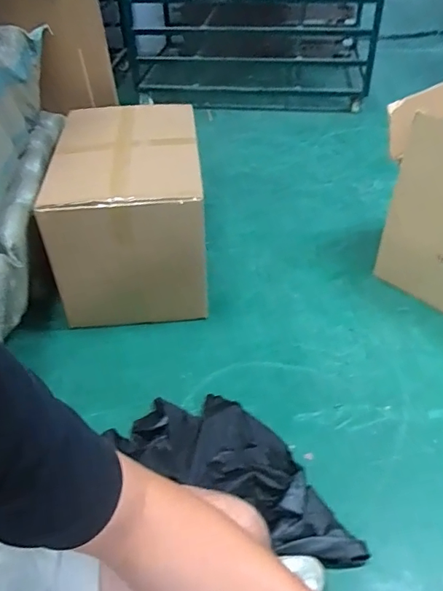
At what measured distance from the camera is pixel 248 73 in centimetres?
235.4

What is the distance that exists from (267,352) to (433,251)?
21.09 inches

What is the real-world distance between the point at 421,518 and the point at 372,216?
1.08 meters

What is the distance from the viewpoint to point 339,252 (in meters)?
1.59

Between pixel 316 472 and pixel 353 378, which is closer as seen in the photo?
pixel 316 472

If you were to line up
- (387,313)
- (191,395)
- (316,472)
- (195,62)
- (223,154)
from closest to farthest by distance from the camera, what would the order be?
(316,472), (191,395), (387,313), (223,154), (195,62)

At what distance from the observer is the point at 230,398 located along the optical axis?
1.21 meters

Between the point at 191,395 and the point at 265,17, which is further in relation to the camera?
the point at 265,17

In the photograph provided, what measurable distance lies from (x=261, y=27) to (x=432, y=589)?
2.42 metres

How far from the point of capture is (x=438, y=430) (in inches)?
44.45

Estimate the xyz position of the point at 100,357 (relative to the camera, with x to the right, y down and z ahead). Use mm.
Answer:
(-328, 166, 1316)

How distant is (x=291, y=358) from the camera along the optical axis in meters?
1.29

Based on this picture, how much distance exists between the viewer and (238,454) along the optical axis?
1064mm

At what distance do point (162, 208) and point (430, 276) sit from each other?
76.8 centimetres

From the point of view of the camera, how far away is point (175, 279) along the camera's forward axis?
4.283 ft

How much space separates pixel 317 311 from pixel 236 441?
1.626 feet

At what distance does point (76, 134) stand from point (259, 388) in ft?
2.95

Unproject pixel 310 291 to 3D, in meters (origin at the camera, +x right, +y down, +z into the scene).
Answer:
(0.272, -0.013, 1.485)

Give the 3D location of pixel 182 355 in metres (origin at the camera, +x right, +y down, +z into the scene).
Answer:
(-0.105, 0.161, 1.307)

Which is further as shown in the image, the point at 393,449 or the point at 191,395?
the point at 191,395

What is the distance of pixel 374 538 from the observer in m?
0.95

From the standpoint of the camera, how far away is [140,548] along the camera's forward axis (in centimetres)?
39.5

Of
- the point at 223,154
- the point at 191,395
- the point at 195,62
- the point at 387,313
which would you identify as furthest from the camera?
the point at 195,62
